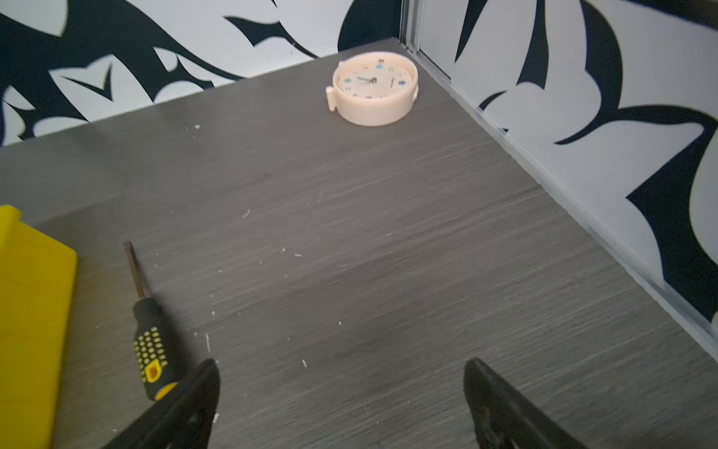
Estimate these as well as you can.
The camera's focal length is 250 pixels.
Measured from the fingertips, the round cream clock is 12.8 inches away.
